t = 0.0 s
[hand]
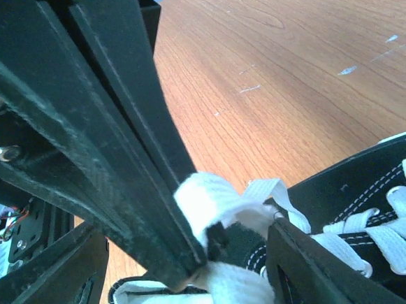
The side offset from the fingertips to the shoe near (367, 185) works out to 94 mm to the right.
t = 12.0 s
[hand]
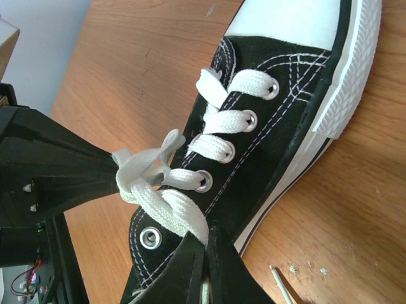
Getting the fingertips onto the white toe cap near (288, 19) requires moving 35 mm to the right, 77 mm up and 51 mm forward.
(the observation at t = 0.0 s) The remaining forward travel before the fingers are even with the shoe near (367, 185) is 46 mm.
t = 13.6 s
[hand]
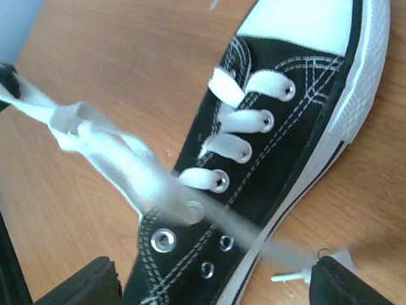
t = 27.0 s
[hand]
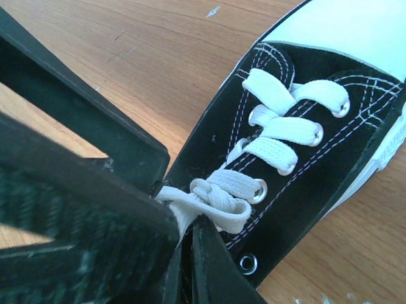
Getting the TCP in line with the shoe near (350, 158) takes 64 mm to the right and 18 mm up.
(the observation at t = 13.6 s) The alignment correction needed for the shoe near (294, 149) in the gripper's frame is 35 mm to the right and 11 mm up.
